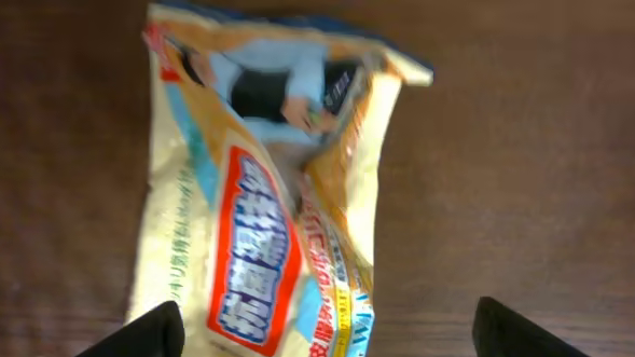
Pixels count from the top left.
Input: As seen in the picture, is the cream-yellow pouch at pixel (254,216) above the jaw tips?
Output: Yes.
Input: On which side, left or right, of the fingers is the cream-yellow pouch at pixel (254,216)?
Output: Hmm, left.
